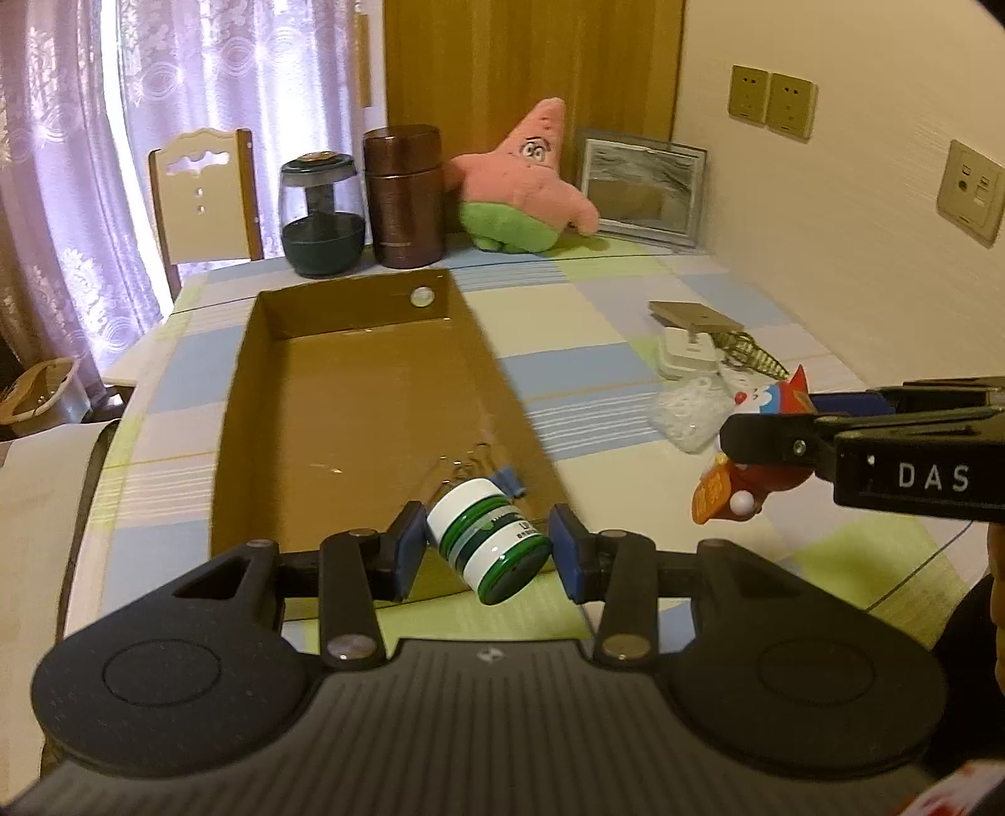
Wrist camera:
Scanning the image column by column from left to right, which do you reach first, the green-and-white spool near (487, 539) or the dark jar near (322, 219)?
the dark jar

If the green-and-white spool near (487, 539) were slid straight toward the dark jar near (322, 219), would it move left or right across the image?
left

Ranking the objects by how close they appear to the image's bottom edge, closest first, does the green-and-white spool near (487, 539) rank above the brown canister near (399, 157)?
yes

